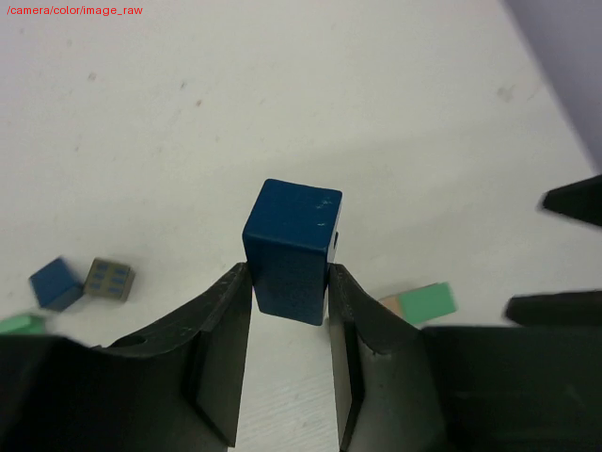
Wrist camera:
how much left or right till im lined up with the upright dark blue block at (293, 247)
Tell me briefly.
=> Close to 0.4 centimeters right.
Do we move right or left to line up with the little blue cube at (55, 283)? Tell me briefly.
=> Left!
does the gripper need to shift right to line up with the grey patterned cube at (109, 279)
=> nope
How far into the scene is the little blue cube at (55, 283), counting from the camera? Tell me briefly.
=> 29.1 centimeters, roughly.
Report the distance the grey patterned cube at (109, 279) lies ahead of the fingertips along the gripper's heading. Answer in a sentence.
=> I'd say 8.8 centimeters.
